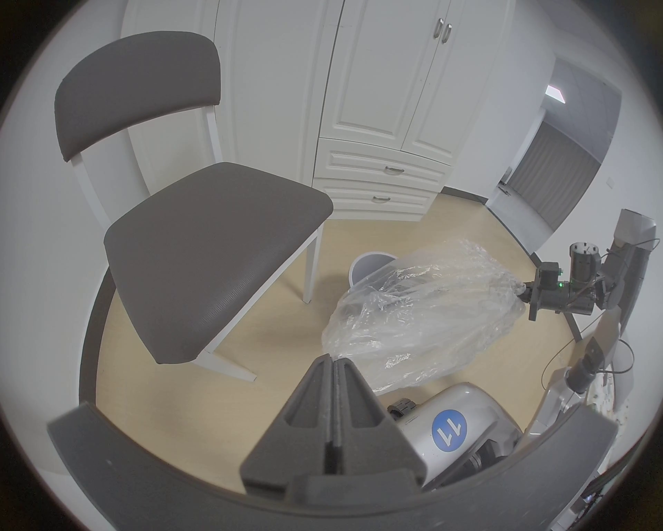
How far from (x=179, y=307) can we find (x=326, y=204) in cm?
29.0

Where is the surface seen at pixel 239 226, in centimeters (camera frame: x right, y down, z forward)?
(-14.0, -6.2, 25.6)

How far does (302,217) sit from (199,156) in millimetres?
649

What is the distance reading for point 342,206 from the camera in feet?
3.100

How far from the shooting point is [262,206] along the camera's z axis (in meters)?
0.295

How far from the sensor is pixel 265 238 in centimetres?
24.9

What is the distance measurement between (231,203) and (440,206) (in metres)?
1.697

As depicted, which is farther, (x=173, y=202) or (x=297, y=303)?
(x=297, y=303)

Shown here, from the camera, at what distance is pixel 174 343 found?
13.7 cm

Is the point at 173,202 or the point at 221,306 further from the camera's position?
the point at 173,202

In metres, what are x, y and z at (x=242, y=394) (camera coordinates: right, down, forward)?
(-0.265, 0.389, 0.438)

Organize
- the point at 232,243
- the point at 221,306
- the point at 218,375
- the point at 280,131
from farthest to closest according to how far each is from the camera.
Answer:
the point at 280,131
the point at 218,375
the point at 232,243
the point at 221,306

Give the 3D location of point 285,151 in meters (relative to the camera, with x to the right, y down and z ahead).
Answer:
(-0.182, -0.467, 0.643)

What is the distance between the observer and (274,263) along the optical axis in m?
0.237

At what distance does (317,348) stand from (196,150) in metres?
0.880

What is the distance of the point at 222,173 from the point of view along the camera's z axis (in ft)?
1.165

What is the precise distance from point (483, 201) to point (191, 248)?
9.460 feet

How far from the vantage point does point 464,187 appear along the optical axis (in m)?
1.616

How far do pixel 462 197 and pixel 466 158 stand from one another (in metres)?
0.537

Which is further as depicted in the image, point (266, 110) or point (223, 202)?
point (266, 110)

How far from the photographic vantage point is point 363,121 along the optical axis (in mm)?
599

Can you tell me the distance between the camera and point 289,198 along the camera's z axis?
1.058 ft

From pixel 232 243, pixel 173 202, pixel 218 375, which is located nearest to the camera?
pixel 232 243
